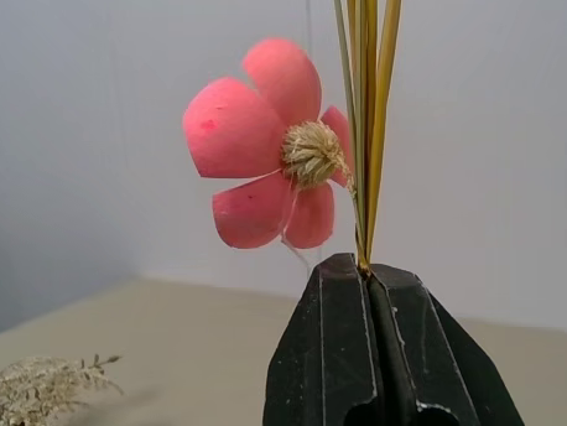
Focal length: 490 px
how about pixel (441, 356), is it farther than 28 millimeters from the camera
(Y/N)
Y
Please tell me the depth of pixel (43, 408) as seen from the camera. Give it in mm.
397 millimeters
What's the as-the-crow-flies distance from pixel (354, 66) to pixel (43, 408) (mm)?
404 millimeters
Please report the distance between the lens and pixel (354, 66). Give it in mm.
106 millimeters
